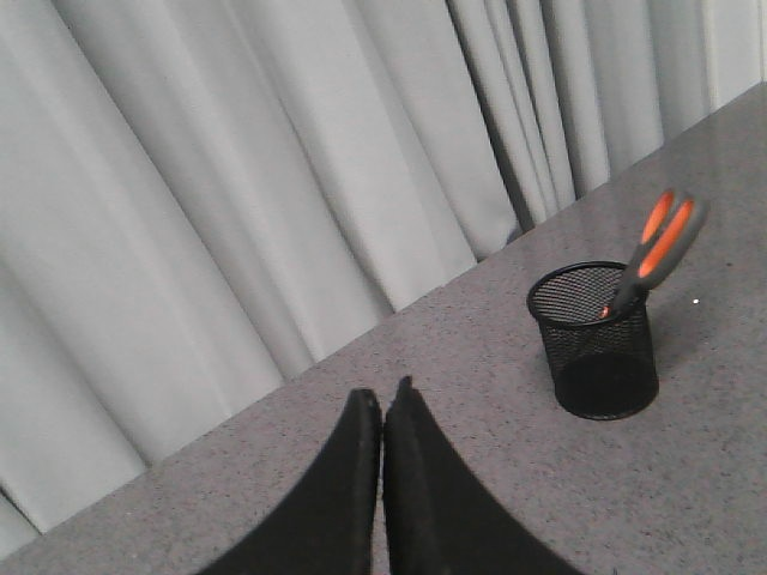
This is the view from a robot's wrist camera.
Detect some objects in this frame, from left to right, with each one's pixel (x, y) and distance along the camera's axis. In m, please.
white curtain: [203, 203], 0.581 m
black mesh pen holder: [602, 369], 0.449 m
orange handled scissors: [675, 221], 0.401 m

